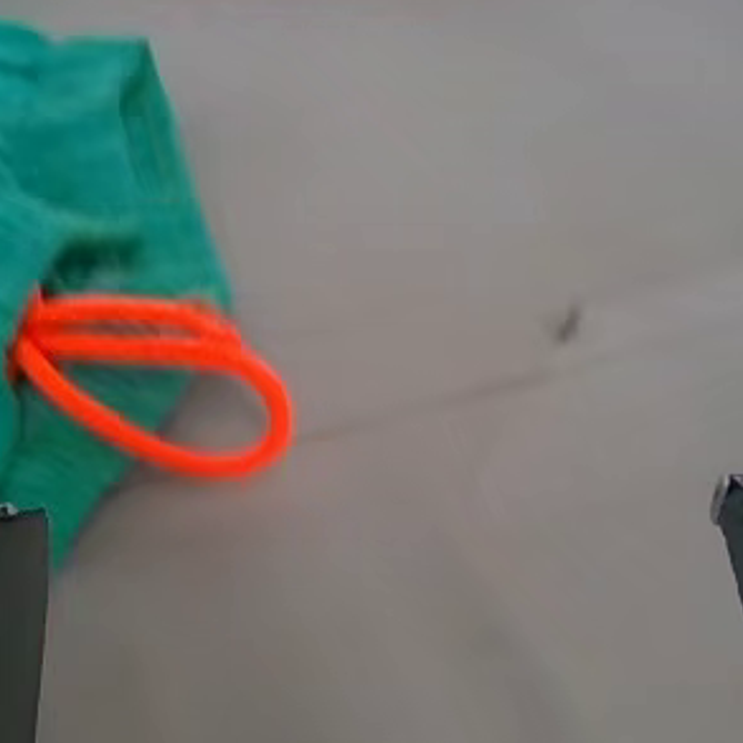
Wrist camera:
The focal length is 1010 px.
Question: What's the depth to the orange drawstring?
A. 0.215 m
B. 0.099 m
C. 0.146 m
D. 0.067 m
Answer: A

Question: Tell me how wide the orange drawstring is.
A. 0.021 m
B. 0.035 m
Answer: B

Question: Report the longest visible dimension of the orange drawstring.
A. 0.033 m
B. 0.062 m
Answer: B

